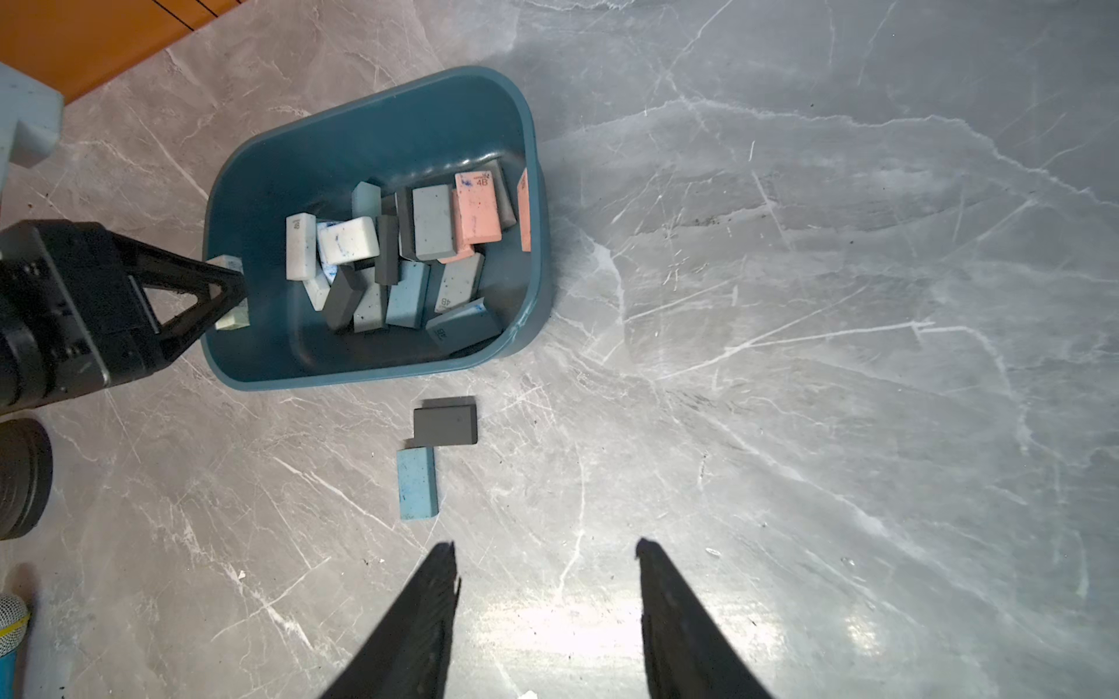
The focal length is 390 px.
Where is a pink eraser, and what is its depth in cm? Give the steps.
Location: (479, 222)
Opposite edges: (472, 171), (483, 243)
Size in pixels = √((483 - 472)² + (243 - 171)²) = 73 px
True size ≈ 4.7 cm
Distance from the camera = focal length × true size / size in pixels = 390 × 4.7 / 73 = 25.1 cm
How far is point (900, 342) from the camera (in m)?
0.206
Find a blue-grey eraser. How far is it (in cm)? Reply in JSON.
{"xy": [410, 292], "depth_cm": 28.3}
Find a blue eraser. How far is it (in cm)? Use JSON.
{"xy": [414, 459], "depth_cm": 27.0}
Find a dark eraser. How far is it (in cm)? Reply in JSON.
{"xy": [444, 426], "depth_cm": 26.7}
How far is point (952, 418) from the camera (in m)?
0.197
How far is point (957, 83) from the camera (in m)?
0.211
